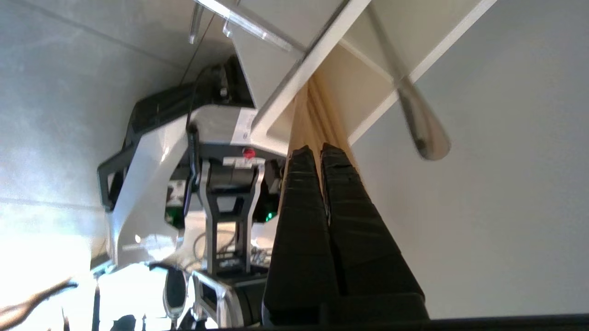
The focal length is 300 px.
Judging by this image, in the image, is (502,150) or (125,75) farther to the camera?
(125,75)

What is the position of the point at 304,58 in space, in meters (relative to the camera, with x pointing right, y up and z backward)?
(0.005, 0.059, -0.157)

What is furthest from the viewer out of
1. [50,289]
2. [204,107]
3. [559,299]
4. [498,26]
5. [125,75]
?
[50,289]

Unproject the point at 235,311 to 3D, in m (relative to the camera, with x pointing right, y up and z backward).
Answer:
(-0.092, -0.222, -0.465)

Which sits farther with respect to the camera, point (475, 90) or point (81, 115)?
point (81, 115)

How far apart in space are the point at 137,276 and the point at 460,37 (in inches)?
61.64

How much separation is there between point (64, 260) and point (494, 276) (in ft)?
4.79

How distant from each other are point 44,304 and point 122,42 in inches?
50.66

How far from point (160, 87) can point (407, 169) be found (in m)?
0.73

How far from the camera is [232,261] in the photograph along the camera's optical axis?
85.3 centimetres

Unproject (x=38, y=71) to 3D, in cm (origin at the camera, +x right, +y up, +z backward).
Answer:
(-56.3, 21.7, -65.3)

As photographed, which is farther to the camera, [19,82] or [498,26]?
[19,82]

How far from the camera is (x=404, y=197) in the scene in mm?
202

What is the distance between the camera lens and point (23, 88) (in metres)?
0.67

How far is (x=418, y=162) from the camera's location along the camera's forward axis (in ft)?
0.64

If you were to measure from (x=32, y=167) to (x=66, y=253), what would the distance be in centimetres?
47.6

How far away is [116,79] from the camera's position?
714 millimetres

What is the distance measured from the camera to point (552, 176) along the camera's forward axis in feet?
0.48

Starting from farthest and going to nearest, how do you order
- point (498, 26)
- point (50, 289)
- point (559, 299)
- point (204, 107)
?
point (50, 289)
point (204, 107)
point (498, 26)
point (559, 299)

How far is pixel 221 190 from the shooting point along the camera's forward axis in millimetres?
804

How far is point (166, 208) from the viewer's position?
77.9 centimetres

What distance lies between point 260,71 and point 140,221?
2.272 feet

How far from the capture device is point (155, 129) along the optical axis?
568 mm
